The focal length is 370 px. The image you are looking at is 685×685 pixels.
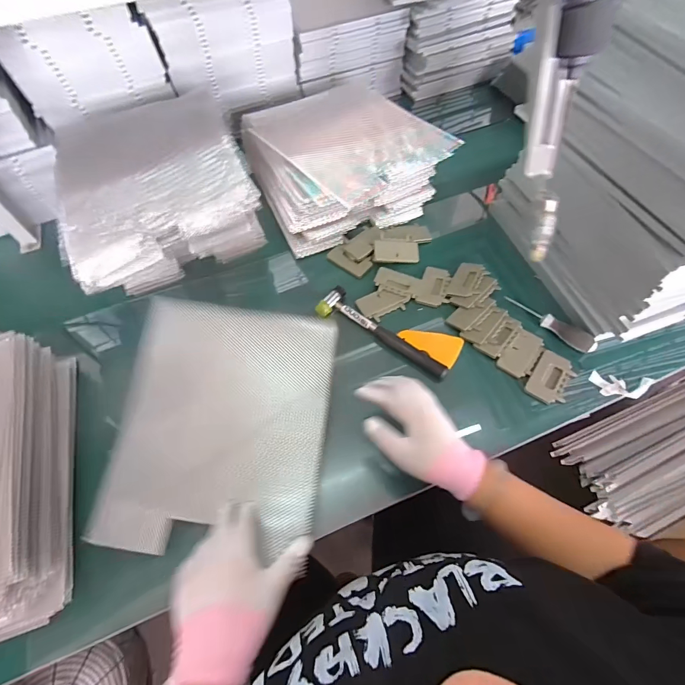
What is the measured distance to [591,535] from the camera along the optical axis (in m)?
0.372

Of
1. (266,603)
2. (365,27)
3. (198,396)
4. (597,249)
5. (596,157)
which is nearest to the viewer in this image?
(266,603)

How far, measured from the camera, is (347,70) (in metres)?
0.904

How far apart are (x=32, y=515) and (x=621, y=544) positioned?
647 millimetres

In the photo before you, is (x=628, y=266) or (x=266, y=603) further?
(x=628, y=266)

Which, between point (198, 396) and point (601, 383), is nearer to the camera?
point (601, 383)

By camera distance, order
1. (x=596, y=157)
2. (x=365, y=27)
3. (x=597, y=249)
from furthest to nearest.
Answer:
(x=365, y=27)
(x=597, y=249)
(x=596, y=157)

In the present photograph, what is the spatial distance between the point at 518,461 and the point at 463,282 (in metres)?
0.358

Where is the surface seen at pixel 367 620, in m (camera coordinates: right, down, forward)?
(0.019, 0.216, 0.290)

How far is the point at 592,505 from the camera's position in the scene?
62.8 cm

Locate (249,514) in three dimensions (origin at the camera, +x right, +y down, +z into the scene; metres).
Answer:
(-0.110, 0.203, 0.439)

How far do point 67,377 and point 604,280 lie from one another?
82.9 centimetres

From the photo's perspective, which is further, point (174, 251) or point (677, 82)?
point (174, 251)

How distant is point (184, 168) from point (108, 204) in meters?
0.124

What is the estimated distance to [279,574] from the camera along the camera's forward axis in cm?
37.2

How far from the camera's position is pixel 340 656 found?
268 millimetres

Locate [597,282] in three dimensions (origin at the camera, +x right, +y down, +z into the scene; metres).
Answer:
(0.381, -0.089, 0.557)

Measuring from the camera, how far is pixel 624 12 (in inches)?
15.59

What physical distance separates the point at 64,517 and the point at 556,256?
0.819 meters

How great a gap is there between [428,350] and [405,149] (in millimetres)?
387

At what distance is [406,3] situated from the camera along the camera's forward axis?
0.839 metres

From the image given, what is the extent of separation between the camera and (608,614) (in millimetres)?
232

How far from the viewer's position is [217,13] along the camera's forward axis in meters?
0.732
